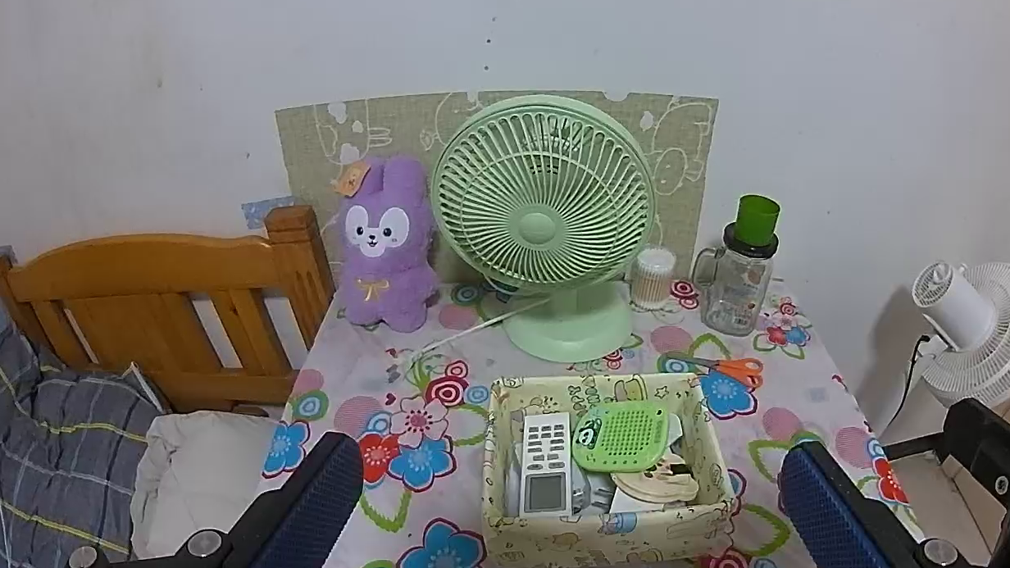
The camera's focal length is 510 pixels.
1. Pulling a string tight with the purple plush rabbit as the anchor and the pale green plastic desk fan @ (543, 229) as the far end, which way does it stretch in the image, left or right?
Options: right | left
right
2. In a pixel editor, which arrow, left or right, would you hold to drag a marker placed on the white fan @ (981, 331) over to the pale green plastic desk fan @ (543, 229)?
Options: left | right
left
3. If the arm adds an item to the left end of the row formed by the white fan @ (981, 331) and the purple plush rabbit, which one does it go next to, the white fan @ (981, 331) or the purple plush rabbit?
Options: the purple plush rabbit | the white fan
the purple plush rabbit
